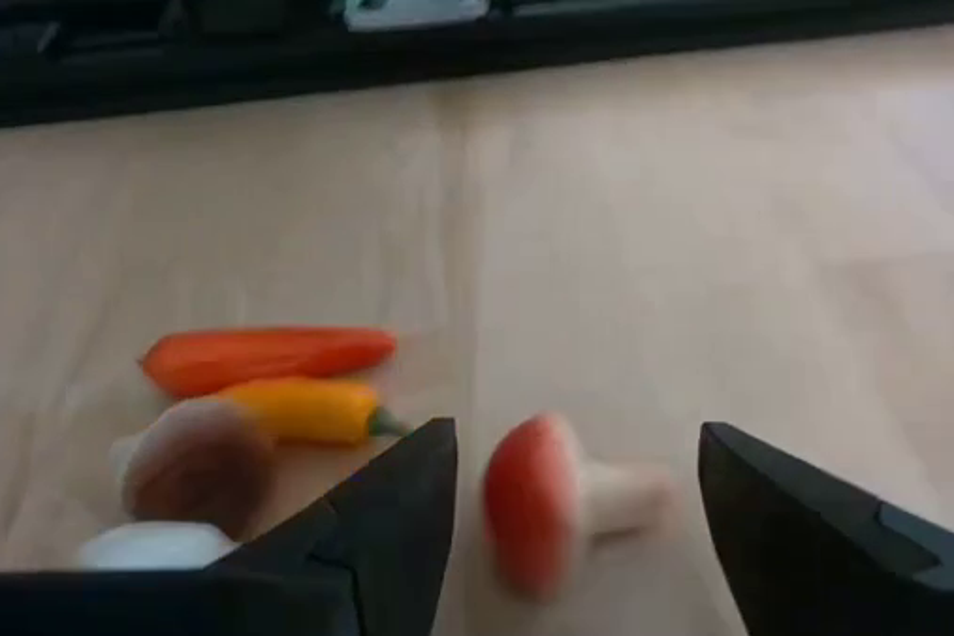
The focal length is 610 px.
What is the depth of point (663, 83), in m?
0.21
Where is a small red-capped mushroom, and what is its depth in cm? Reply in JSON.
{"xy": [548, 499], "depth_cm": 9.8}
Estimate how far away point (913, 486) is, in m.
0.12
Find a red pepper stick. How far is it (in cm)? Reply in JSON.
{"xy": [266, 354], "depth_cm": 13.0}
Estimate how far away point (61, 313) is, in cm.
15.7
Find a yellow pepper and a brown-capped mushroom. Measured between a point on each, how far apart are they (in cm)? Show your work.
Yellow pepper: at (303, 407), depth ≈ 12.3 cm
Brown-capped mushroom: at (190, 461), depth ≈ 10.4 cm
Gap in the image plane ≈ 1.5 cm
Depth gap = 12.3 - 10.4 = 1.9 cm
Straight-line distance = sqrt(gap in the image plane^2 + depth gap^2) = sqrt(1.5^2 + 1.9^2) = 2.4 cm
